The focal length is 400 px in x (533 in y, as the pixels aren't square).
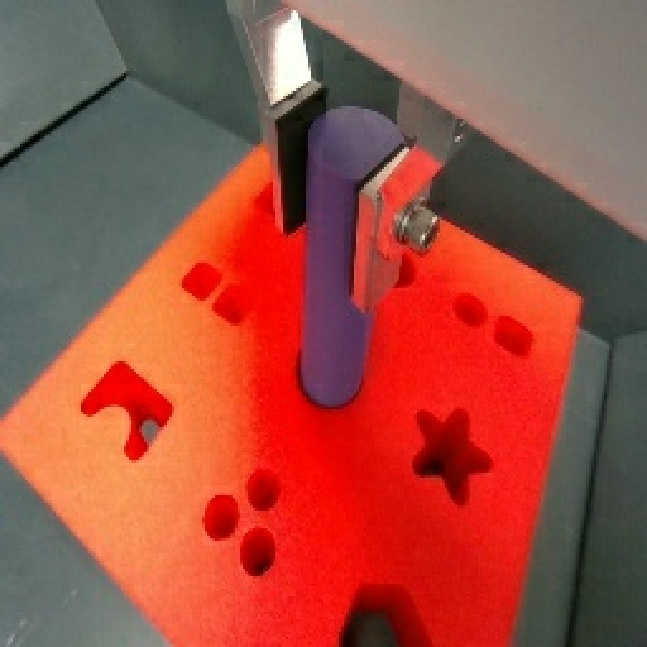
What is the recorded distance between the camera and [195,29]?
1.192ft

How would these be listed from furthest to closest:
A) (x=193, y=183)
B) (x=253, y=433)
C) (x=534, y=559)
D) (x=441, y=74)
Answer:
1. (x=193, y=183)
2. (x=534, y=559)
3. (x=253, y=433)
4. (x=441, y=74)

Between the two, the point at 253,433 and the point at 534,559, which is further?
the point at 534,559

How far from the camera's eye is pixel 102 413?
0.190m

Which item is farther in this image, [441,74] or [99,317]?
[99,317]

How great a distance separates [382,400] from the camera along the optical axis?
0.656 ft

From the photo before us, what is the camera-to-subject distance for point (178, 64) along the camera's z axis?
38.9 cm

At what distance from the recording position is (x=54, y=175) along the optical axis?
348 millimetres

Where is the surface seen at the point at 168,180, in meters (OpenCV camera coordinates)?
(-0.132, -0.095, 0.349)

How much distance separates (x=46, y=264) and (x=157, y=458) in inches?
7.72

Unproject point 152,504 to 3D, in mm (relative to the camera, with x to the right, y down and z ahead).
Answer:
(-71, 59, 172)

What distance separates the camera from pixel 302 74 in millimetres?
127

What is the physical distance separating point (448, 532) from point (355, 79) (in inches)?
9.95

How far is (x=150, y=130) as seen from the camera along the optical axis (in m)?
0.383

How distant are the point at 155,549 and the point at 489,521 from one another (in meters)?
0.144

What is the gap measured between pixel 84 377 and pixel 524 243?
295 millimetres

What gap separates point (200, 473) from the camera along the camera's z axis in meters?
0.179

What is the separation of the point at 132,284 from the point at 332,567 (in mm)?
161

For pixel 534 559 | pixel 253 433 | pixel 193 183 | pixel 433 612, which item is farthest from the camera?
pixel 193 183

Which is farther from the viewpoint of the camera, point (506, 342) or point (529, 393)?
point (506, 342)

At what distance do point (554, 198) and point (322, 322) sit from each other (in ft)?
0.668

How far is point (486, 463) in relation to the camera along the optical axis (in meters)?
0.189

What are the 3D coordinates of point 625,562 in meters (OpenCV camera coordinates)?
(0.159, 0.092, 0.201)
